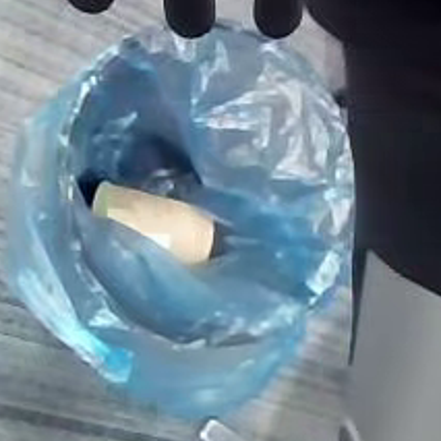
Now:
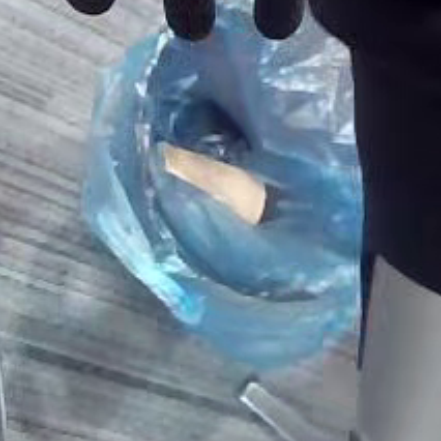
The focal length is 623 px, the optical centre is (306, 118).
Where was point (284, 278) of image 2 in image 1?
[223, 322]
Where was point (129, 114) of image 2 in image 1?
[53, 165]
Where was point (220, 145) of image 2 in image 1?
[170, 180]
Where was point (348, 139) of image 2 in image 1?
[286, 173]
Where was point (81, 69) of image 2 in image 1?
[21, 111]
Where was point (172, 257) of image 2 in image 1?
[103, 311]
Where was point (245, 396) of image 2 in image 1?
[205, 434]
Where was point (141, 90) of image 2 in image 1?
[64, 140]
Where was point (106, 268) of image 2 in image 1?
hidden
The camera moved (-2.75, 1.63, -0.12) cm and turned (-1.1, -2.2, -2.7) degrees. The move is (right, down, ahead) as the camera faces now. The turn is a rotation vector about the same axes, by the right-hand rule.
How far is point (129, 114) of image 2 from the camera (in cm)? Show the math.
In image 1: (53, 165)
Lens distortion: small
Without the rotation = (53, 165) rotated by (1.1, 2.2, 2.7) degrees = (79, 141)
Shift in x = 79 − 129 = -50 px
Pixels from centre = 79 − 306 = -227 px
Depth = (focal length × move right − pixels from centre × move ahead) ÷ shift = (623 × (-2.75) − (-227) × (-0.12)) ÷ (-50) = (-1713.25 − 27.24) ÷ (-50) = -1740.49 ÷ (-50) = 34.8 cm
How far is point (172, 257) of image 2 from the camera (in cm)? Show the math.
In image 1: (103, 311)
Lens distortion: small
Without the rotation = (103, 311) rotated by (1.1, 2.2, 2.7) degrees = (122, 287)
Shift in x = 122 − 172 = -50 px
Pixels from centre = 122 − 306 = -184 px
Depth = (focal length × move right − pixels from centre × move ahead) ÷ shift = (623 × (-2.75) − (-184) × (-0.12)) ÷ (-50) = (-1713.25 − 22.08) ÷ (-50) = -1735.33 ÷ (-50) = 34.7 cm
